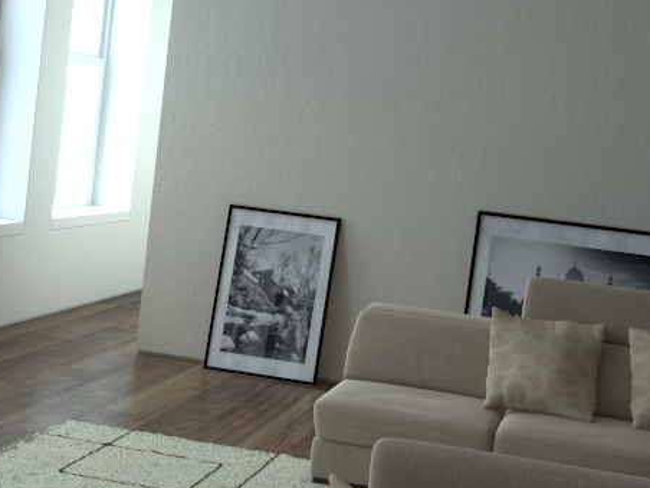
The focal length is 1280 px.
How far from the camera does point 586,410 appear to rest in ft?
18.1

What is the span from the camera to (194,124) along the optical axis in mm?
7827

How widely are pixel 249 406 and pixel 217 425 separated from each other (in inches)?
19.3

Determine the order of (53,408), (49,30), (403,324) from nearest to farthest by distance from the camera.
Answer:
(403,324) < (53,408) < (49,30)

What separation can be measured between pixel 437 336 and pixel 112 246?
4570 millimetres

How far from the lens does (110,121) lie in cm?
1016

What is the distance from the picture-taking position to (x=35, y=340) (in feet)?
26.3

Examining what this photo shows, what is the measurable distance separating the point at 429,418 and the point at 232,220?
2755 millimetres

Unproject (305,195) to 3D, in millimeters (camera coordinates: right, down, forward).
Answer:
(-116, -296, 7688)

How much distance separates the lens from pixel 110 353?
7880 mm

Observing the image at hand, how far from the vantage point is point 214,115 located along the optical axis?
25.6ft

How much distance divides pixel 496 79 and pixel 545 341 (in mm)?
2180

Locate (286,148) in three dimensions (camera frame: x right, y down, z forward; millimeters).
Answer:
(-229, -575, 7698)

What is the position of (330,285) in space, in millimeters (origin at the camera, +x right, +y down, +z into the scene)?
(32, 246, 7598)

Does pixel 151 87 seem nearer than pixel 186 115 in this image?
No

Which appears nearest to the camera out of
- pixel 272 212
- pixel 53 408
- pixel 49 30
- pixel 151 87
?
pixel 53 408

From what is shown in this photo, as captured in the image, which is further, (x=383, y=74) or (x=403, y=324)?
(x=383, y=74)

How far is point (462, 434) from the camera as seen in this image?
531 cm

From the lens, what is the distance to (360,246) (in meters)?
7.63

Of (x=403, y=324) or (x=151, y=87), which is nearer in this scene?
(x=403, y=324)

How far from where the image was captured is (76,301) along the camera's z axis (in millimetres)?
9436

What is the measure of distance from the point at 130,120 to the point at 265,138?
2695mm

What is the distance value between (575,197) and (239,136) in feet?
6.75
